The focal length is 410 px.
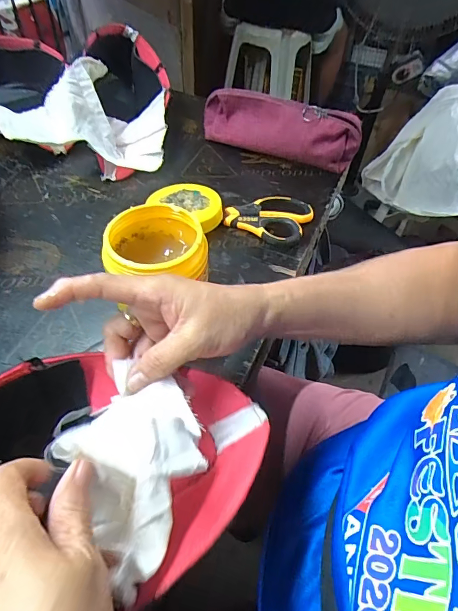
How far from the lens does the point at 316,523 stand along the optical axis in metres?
0.308

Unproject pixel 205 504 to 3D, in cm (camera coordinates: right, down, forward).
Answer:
(-1.5, 12.7, 25.8)

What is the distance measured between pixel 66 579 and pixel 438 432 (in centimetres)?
18.8

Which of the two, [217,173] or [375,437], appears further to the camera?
[217,173]

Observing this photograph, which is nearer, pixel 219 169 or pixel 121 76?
pixel 219 169

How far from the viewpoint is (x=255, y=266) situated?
45.9 cm

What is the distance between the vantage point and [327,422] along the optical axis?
1.390 ft

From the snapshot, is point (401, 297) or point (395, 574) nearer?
point (395, 574)

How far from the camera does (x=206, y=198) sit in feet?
1.618

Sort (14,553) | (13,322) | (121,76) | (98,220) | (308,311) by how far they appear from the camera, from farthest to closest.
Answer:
(121,76) > (98,220) > (13,322) > (308,311) > (14,553)

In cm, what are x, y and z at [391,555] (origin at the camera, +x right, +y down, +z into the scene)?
(8.1, 12.5, 20.2)

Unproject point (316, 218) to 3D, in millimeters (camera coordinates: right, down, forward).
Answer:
(111, -110, 512)

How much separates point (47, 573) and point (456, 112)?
1.106m

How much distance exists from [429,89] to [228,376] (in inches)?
53.34

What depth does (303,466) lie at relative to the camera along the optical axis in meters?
0.369

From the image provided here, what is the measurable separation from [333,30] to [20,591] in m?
1.769

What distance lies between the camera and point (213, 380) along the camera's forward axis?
0.329 m

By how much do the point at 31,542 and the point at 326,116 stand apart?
0.551m

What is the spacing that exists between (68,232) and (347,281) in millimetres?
333

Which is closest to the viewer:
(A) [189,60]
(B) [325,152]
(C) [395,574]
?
(C) [395,574]

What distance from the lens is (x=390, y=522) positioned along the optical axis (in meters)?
0.213

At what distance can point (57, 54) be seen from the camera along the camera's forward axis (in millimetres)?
643

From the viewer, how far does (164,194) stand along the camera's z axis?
0.504 m
